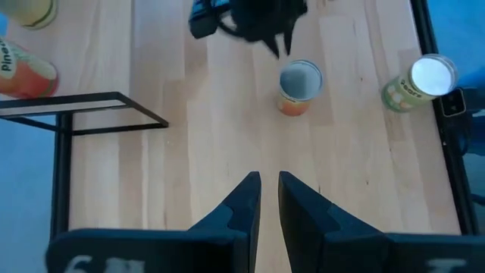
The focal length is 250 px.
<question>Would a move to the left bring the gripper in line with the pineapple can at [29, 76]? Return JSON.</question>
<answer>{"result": true}</answer>
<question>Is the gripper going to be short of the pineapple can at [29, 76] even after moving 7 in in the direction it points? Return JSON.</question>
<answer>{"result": true}</answer>
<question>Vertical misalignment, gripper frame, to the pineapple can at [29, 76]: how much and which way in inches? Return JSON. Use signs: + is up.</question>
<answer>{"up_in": 0.9}</answer>
